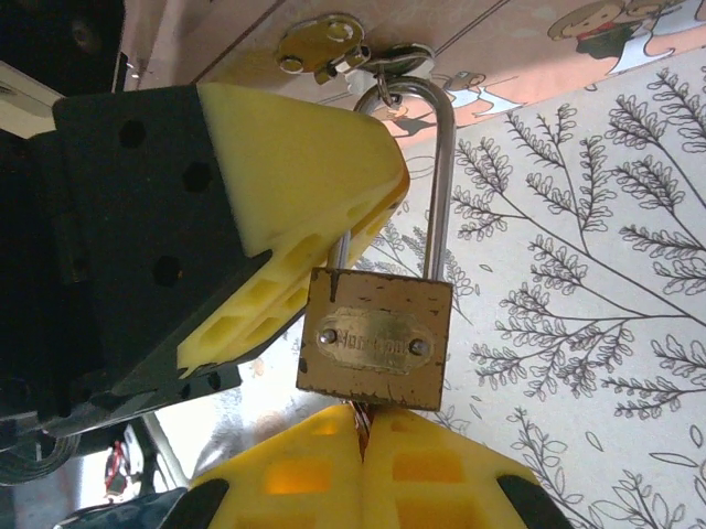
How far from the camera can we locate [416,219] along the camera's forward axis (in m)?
0.165

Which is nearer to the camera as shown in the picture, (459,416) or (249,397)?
(459,416)

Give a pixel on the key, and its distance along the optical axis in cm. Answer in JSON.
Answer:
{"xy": [364, 414], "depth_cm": 8.5}

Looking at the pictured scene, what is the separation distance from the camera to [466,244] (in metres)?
0.149

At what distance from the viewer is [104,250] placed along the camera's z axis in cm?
7.4

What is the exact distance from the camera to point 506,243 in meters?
0.137

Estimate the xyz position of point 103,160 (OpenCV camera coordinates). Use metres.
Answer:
(-0.045, -0.019, 0.076)

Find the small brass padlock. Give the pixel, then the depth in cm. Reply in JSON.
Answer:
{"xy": [375, 343], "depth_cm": 8.2}

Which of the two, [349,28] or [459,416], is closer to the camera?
[349,28]

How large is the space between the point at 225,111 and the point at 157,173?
0.016m

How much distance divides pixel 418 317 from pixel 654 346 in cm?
7.0

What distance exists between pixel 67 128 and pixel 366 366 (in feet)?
0.234

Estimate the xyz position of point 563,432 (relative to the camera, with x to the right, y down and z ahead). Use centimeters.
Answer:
(6.0, 4.9, 12.4)

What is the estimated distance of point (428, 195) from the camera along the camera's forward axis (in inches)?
6.29

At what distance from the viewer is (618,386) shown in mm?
114

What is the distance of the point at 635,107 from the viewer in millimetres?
110

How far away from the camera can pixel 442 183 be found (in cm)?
9.8

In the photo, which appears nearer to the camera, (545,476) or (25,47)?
(25,47)

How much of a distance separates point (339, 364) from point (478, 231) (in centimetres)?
8.3
